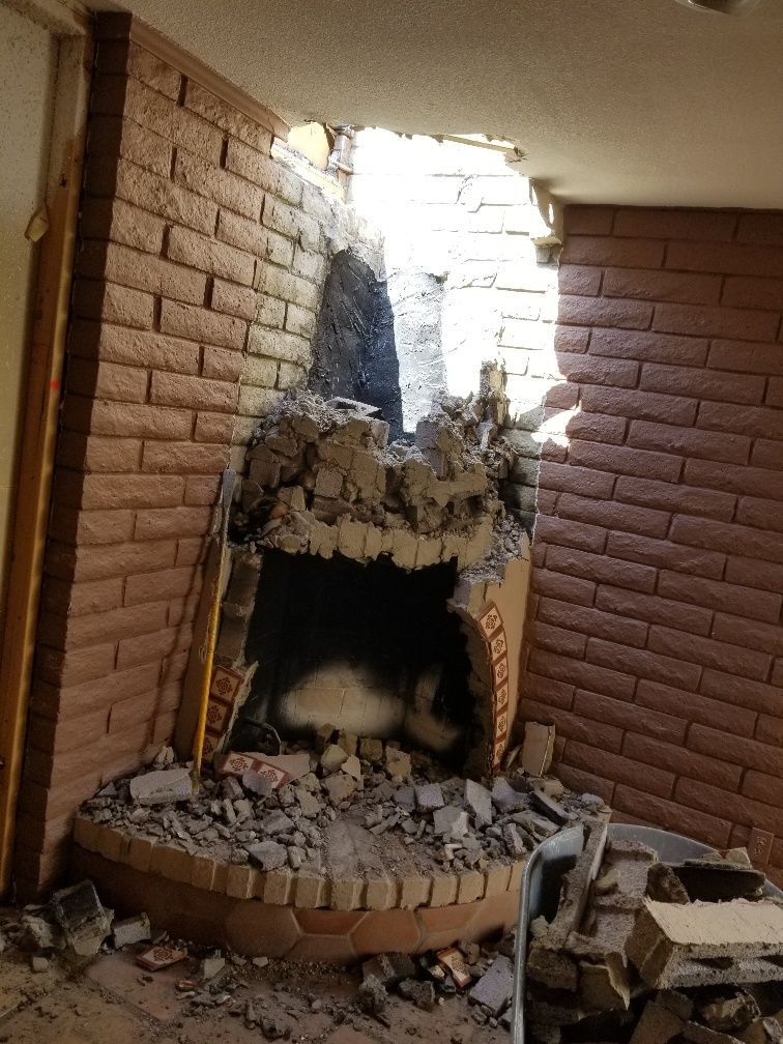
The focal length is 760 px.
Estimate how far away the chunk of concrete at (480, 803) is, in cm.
324.4
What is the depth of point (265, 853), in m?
2.729
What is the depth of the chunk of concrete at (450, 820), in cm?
311.1
